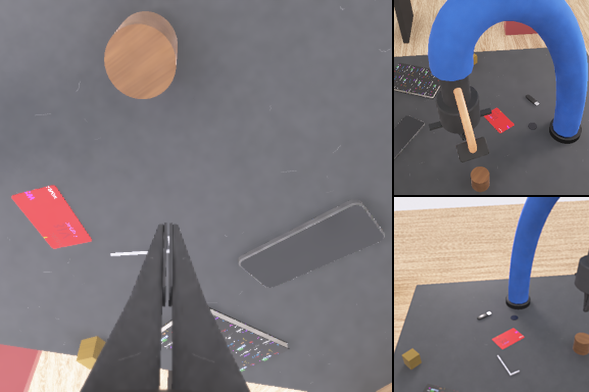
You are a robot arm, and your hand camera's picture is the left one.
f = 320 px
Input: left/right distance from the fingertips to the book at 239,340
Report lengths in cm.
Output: 10.8 centimeters right
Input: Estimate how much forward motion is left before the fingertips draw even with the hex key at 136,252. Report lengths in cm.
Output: 16.5 centimeters
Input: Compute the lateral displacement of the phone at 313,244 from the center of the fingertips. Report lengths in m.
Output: 0.158 meters right
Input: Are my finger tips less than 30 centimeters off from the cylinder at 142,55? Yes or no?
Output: yes
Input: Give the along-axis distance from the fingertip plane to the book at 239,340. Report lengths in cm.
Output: 15.8 centimeters
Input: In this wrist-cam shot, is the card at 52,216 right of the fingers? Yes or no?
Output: no
